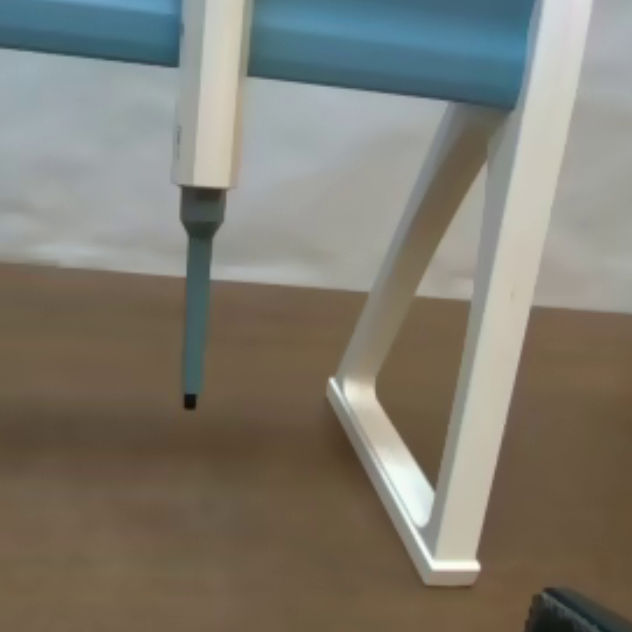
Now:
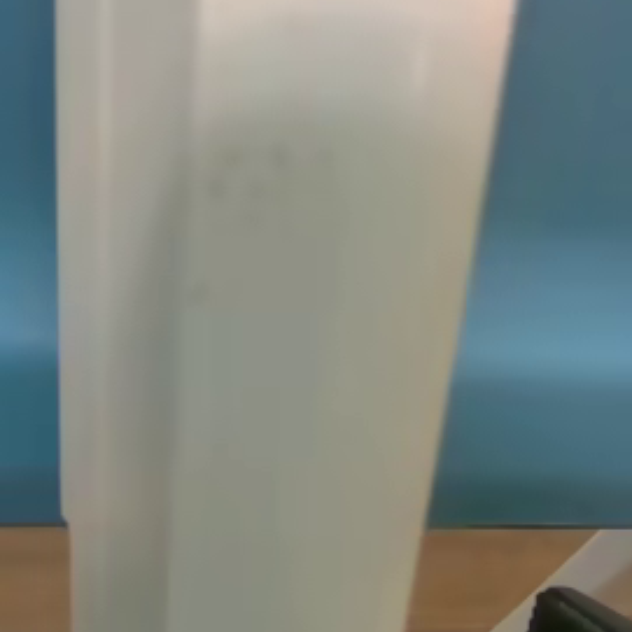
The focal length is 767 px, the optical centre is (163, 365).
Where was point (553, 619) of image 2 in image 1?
on the gripper
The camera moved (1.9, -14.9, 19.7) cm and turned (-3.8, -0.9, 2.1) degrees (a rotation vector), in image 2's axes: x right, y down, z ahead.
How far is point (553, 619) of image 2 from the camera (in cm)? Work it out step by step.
Same point in image 1: it moves with the camera, so can't triangulate
Depth by eye: about 9.1 cm
